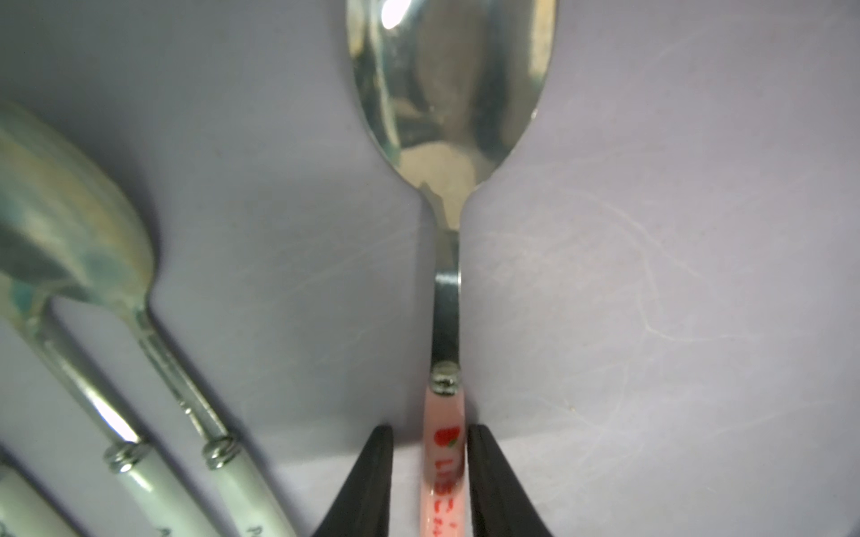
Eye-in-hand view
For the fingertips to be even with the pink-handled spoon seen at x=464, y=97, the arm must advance 0.6 centimetres.
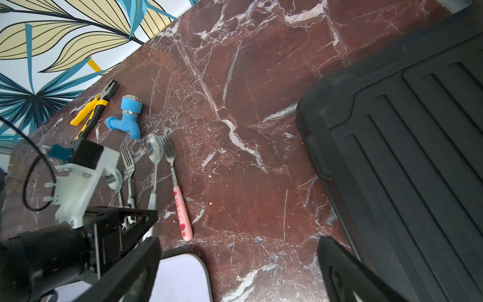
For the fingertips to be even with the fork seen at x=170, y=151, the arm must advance 21.5 centimetres.
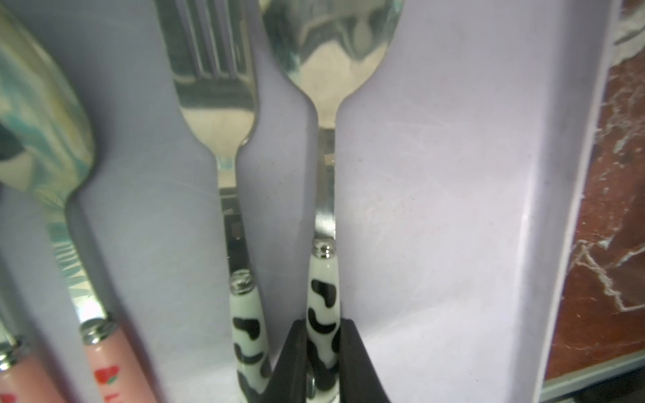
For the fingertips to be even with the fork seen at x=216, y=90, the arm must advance 1.3 centimetres.
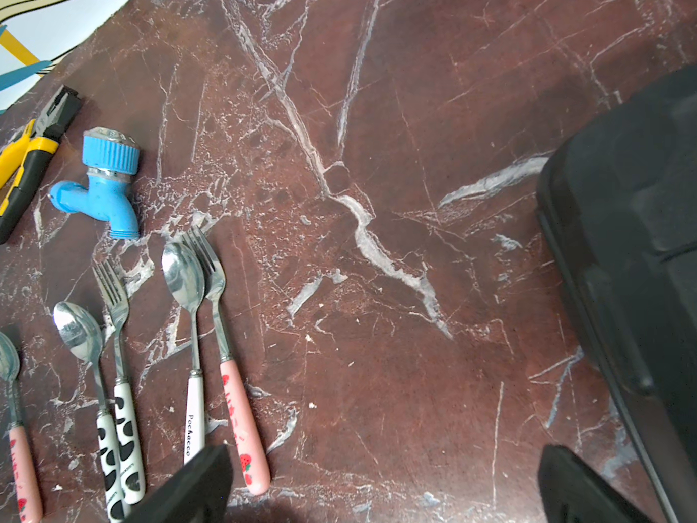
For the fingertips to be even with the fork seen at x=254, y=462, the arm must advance 8.0 centimetres.
